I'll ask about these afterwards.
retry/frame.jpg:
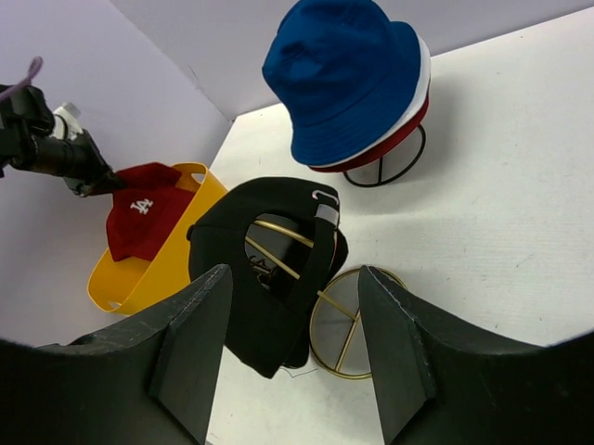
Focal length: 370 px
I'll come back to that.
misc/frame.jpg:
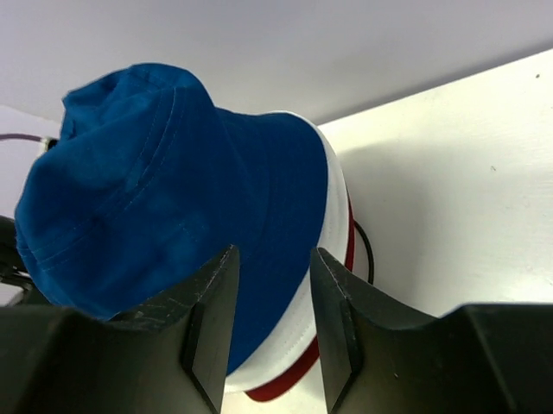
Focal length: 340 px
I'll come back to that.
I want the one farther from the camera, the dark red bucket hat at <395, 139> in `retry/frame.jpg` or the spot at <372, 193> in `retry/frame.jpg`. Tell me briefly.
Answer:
The spot at <372, 193> in `retry/frame.jpg`, I'd say.
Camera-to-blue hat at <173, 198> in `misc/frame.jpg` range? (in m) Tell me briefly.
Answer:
Close to 0.173 m.
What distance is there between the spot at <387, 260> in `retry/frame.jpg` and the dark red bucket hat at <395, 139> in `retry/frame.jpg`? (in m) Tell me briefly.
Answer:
That's roughly 0.156 m.
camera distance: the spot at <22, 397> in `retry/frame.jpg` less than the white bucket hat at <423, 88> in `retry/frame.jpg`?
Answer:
Yep
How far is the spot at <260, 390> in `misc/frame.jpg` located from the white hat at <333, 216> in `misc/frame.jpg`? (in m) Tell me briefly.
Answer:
They're about 0.150 m apart.
